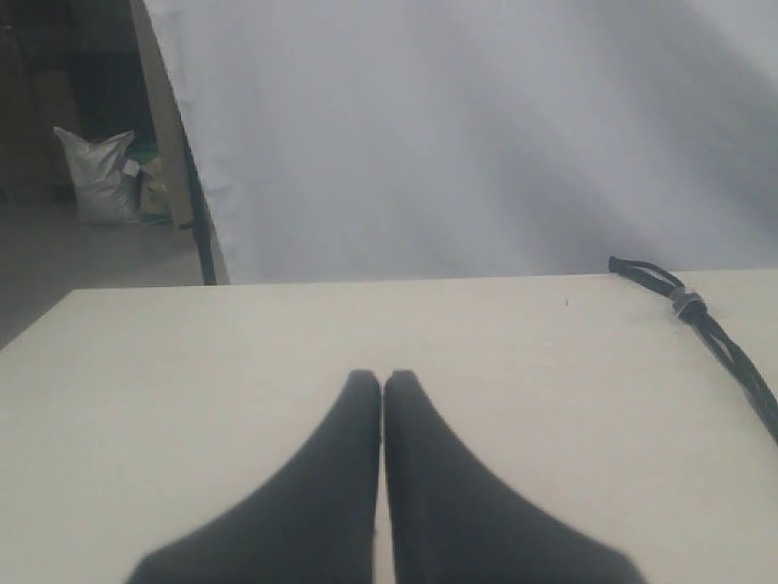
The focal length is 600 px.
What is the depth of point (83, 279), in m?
2.325
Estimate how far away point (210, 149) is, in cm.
92.6
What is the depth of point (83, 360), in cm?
56.8
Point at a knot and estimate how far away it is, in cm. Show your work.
Location: (689, 307)
Opposite edges: (675, 312), (698, 294)
Apparent size = sqrt((698 - 675)^2 + (312 - 294)^2) = 29 px
Real size: about 2.8 cm
Depth = focal length * real size / apparent size = 600 * 2.8 / 29 = 57.9 cm
